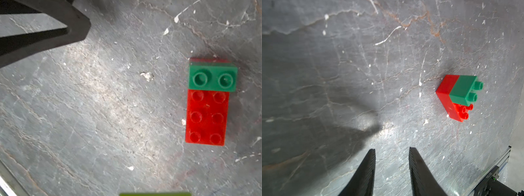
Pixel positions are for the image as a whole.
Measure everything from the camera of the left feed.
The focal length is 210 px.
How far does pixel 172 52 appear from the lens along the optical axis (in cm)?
17.7

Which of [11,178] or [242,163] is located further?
[11,178]

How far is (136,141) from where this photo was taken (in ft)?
0.687

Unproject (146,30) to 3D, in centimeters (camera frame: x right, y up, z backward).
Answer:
(1.4, 5.3, -17.8)

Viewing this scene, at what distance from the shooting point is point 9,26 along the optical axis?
0.214 m

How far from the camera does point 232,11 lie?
0.155 m

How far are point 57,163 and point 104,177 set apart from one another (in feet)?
0.172

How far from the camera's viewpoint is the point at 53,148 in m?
0.239

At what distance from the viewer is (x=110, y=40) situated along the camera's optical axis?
0.190 meters

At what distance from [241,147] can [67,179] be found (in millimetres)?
182

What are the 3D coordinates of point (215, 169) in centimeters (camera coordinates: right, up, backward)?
(8.0, -6.3, -19.4)

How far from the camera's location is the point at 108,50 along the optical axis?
19.3cm

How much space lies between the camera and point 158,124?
198 mm

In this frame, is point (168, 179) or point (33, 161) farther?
point (33, 161)

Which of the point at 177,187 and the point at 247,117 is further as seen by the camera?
the point at 177,187

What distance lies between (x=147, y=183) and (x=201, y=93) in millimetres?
111

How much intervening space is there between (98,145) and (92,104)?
4.0 cm
